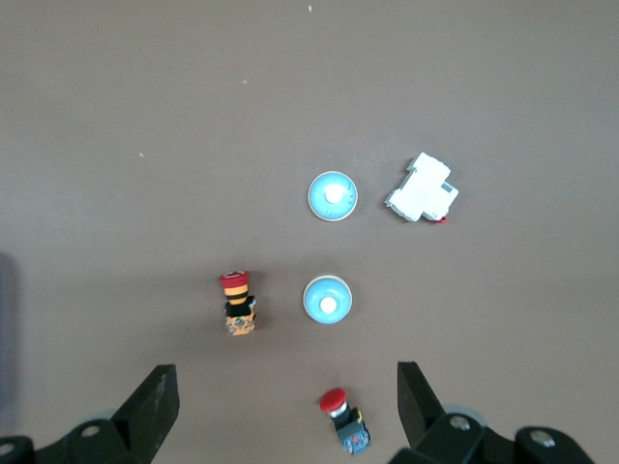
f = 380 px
Operator: Tell me how the hand must move, in its own frame, to be at the red-capped button seen at (334, 398). (Unit: millimetres)
Robot: 43 mm right; 192 mm down; 302 mm forward
